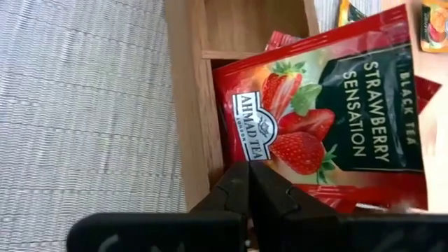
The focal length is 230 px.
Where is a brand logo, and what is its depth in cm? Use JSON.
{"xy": [251, 127], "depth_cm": 10.3}
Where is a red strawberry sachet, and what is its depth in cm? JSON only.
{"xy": [315, 119], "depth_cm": 8.9}
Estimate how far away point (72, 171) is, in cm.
11.5
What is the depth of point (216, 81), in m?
0.111
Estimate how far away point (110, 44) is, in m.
0.129
